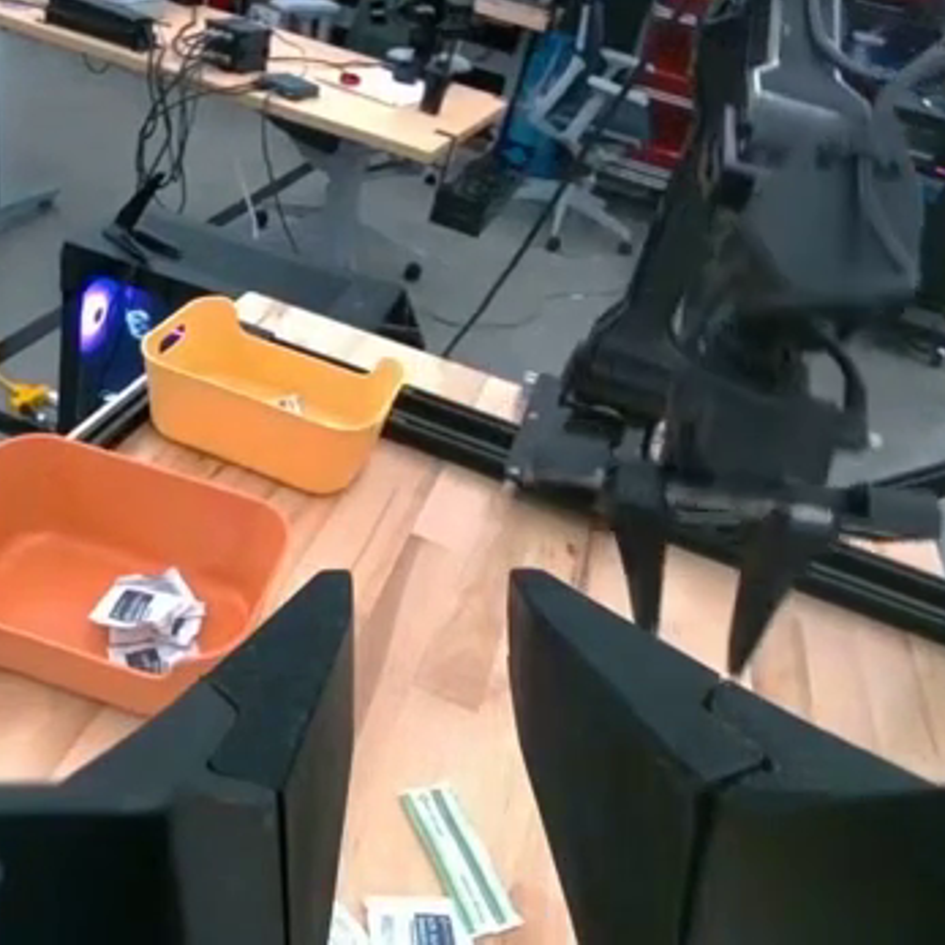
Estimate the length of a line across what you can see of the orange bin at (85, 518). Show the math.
Physical span ≈ 15.4 cm
Opposite edges: (49, 683), (123, 458)
Span in pixels = sqrt((123 - 49)^2 + (683 - 458)^2) = 237 px
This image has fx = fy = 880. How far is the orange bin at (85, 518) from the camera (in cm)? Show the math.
Distance from the camera = focal length * physical span / span in pixels = 880 * 15.4 / 237 = 57.2 cm
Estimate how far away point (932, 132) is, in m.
3.34
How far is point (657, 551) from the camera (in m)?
0.41
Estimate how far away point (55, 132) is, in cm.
358.7
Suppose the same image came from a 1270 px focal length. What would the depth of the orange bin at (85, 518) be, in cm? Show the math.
Distance from the camera = focal length * physical span / span in pixels = 1270 * 15.4 / 237 = 82.5 cm
